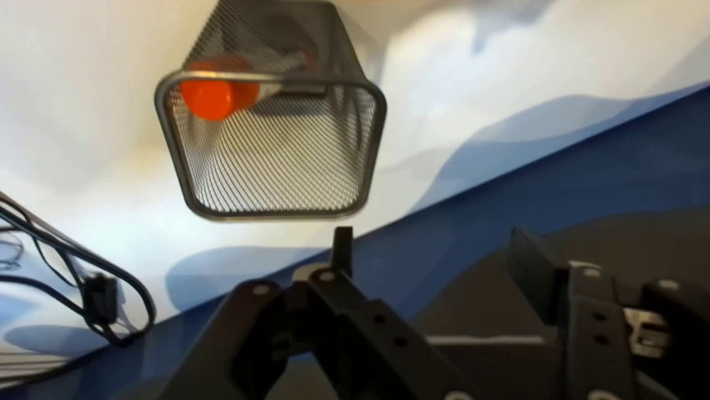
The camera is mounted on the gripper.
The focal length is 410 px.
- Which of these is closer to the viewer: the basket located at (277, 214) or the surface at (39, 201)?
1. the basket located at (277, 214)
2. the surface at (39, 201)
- 1
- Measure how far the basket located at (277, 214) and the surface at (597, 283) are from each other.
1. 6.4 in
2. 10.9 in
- 1
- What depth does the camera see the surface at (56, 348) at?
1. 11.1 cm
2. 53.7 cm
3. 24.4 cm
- 2
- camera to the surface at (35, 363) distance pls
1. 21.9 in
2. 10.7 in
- 1
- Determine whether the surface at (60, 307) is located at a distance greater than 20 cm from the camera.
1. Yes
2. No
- 1
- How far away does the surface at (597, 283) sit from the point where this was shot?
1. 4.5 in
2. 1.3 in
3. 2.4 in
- 1
